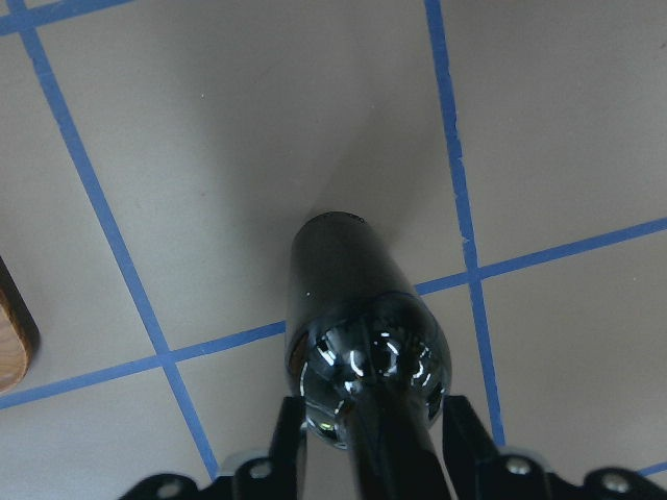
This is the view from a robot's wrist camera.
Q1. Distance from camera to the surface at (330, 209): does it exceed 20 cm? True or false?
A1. True

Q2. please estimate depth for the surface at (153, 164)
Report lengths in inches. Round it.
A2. About 12 in from the camera.

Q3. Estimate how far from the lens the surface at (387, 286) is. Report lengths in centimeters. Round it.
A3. It's roughly 21 cm from the lens.

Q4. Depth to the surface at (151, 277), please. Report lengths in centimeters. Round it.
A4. Its depth is about 34 cm.

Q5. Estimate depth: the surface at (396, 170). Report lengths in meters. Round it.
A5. Close to 0.33 m.

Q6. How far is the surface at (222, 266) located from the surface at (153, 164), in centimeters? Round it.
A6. Approximately 8 cm.

